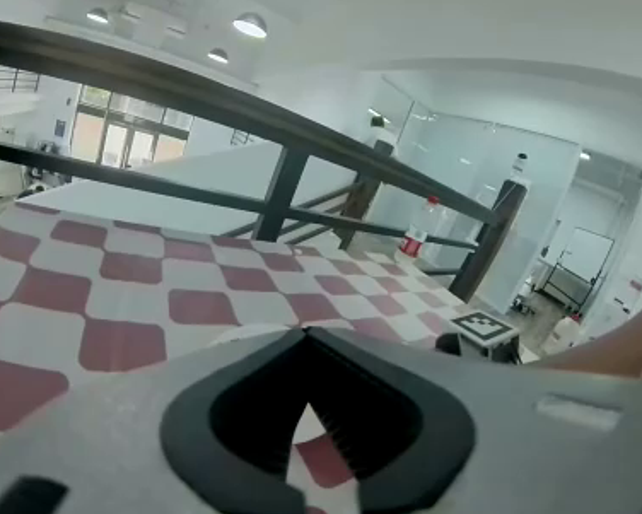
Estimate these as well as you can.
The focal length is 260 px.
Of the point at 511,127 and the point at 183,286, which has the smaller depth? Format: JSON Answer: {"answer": "point at 183,286"}
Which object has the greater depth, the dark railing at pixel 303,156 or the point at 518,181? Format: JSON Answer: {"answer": "point at 518,181"}
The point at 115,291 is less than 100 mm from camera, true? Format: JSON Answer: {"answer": false}
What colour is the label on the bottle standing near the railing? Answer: Red
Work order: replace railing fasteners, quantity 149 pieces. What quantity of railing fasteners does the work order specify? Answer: The work order specifies 149 pieces.
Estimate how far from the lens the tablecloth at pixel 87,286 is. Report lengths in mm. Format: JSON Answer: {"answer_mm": 251}
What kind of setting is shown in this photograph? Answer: The setting is a bright indoor space with white walls, railings and glass partitions.
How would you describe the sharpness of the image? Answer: The image is somewhat soft and lacks fine detail.
